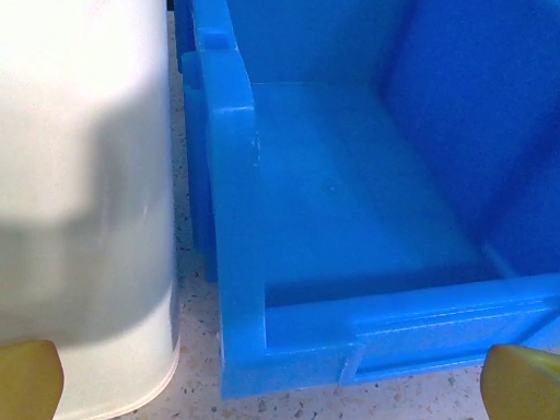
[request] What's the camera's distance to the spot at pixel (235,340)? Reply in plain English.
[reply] About 4.4 inches from the camera.
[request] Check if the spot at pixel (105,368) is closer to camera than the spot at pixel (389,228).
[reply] Yep
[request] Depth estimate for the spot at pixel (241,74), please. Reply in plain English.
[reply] Around 4.1 inches.
